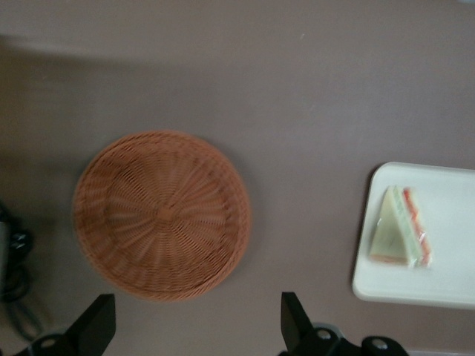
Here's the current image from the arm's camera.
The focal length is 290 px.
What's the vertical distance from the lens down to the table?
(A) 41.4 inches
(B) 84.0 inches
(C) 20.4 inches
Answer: C
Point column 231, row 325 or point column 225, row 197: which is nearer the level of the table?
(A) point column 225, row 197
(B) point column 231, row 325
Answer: B
